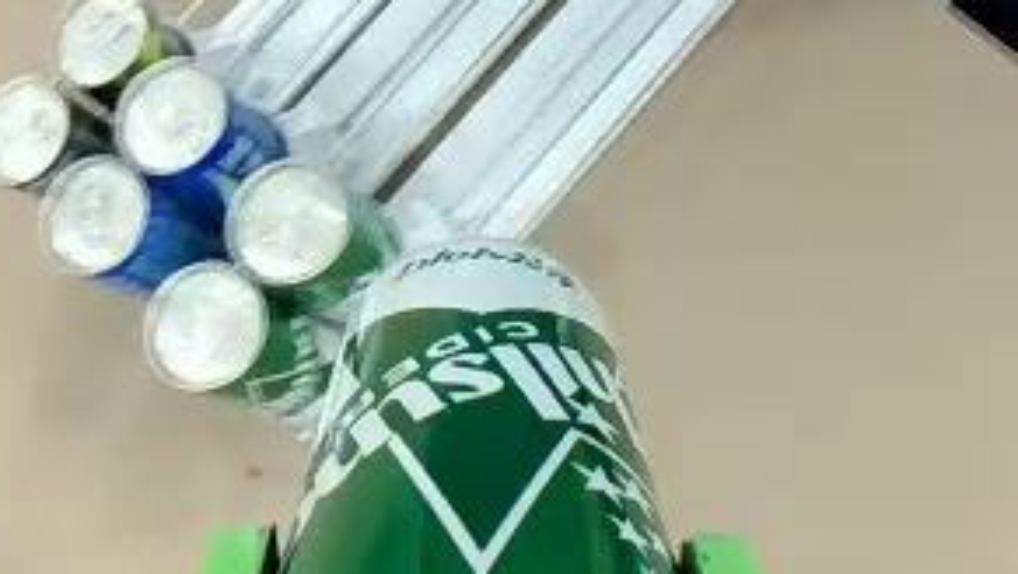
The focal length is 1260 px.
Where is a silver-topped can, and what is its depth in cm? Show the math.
Pixel: (113, 229)
Edges: (92, 274), (153, 193)
Size in pixels = sqrt((153 - 92)^2 + (274 - 193)^2) = 101 px
True size: about 4.3 cm
Distance from the camera = focal length * true size / size in pixels = 1260 * 4.3 / 101 = 53.6 cm
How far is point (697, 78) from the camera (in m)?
0.617
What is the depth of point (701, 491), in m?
0.573
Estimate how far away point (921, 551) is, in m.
0.542
